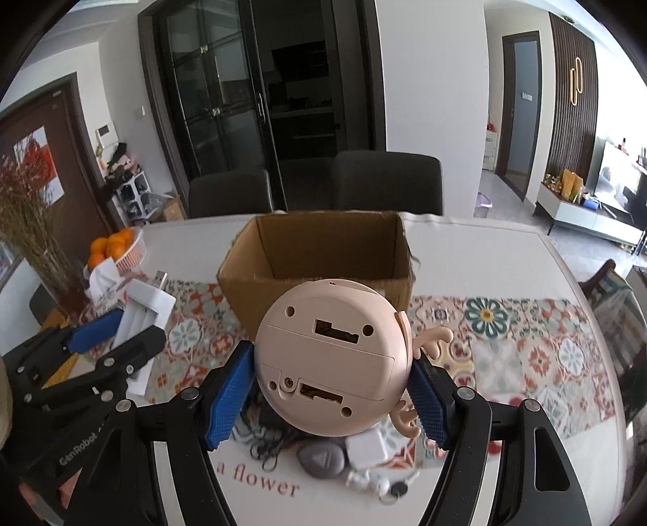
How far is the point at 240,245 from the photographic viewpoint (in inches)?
13.68

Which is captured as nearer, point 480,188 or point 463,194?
point 463,194

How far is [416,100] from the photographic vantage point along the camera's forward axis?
101.3cm

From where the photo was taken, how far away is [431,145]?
1.18 m

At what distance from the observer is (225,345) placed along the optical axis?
1.295 ft

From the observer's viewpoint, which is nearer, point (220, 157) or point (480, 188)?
point (220, 157)

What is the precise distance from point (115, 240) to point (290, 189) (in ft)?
7.34

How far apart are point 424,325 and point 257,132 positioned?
1600 millimetres

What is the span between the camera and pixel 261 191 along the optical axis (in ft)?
2.42

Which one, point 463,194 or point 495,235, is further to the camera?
point 463,194

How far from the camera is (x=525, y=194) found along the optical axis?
6.808 ft

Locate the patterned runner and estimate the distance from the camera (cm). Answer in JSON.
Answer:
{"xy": [526, 344], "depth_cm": 31.6}

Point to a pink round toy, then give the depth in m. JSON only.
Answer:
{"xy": [332, 360], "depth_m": 0.093}

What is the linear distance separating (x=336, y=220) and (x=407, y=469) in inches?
14.32

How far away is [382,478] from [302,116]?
11.633 feet

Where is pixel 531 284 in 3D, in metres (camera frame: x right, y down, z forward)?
(0.443, 0.012, 0.408)

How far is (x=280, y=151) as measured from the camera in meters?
3.17

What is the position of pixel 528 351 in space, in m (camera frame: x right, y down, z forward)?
(0.341, 0.123, 0.307)

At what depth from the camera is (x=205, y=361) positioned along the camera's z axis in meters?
0.37
